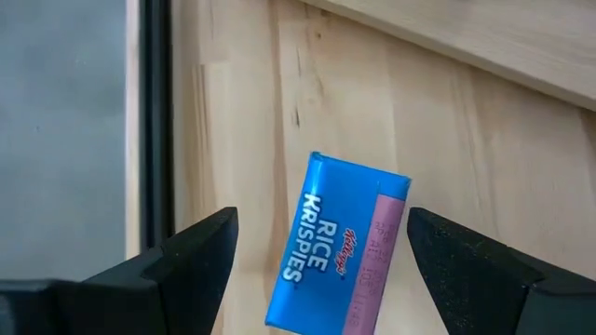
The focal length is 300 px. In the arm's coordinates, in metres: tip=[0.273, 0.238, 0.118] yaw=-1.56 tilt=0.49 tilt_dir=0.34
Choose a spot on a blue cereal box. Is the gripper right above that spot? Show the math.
Blue cereal box: at (337, 250)
Spot straight below the gripper: (328, 222)
Error right in the picture ≈ 0.004 m
Error up in the picture ≈ -0.010 m
Picture right, in the arm's axes = (cos(yaw), sin(yaw)) = (cos(-1.56), sin(-1.56)) = (0.011, -1.000)
Picture up, in the arm's axes = (-sin(yaw), cos(yaw)) = (1.000, 0.011)
Move = error right × picture right + error up × picture up = 0.004 × (0.011, -1.000) + (-0.010) × (1.000, 0.011) = (-0.010, -0.004) m
New position = tip + move = (0.273, 0.238) + (-0.010, -0.004) = (0.263, 0.234) m
Length of the move = √((-0.010)² + (-0.004)²) = 0.011 m
Lined up (within 0.02 m)? 0.011 < 0.02, so yes
